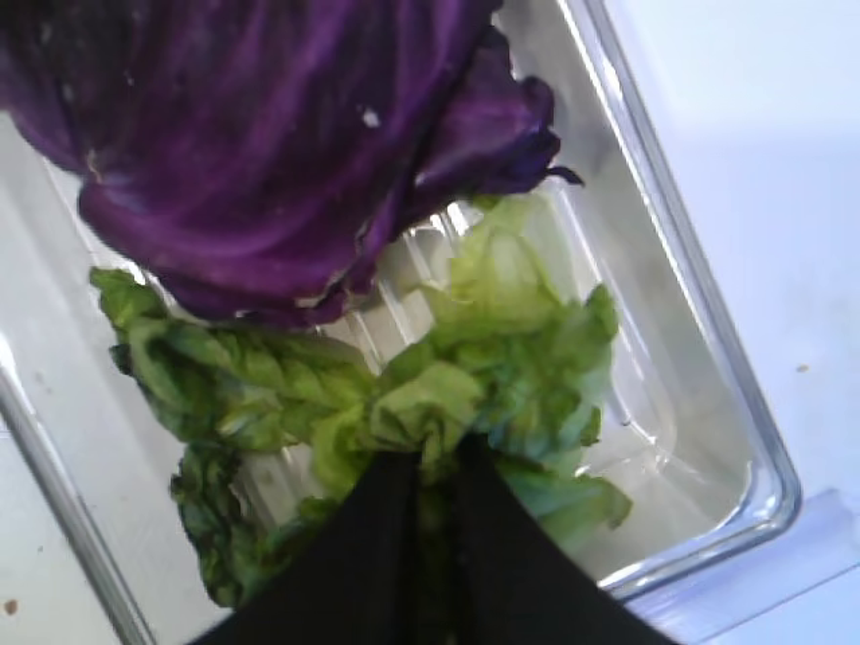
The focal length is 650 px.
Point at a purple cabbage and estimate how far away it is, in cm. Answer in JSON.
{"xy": [255, 144], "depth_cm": 13.0}
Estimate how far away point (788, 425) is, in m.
0.19
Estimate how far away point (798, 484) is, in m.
0.19
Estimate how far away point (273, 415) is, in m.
0.16
